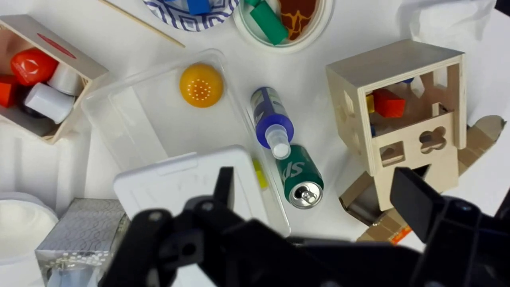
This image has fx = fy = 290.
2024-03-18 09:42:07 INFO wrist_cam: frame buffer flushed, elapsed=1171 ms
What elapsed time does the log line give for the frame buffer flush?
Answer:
The log line gives an elapsed time of 1171 ms.
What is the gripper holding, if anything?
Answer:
The gripper does not appear to be holding anything.
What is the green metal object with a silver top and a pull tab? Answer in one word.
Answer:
Can
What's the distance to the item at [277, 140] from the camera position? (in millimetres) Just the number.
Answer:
347
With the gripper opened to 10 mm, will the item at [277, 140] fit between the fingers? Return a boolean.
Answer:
false
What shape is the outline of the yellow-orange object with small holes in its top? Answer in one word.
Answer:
Round
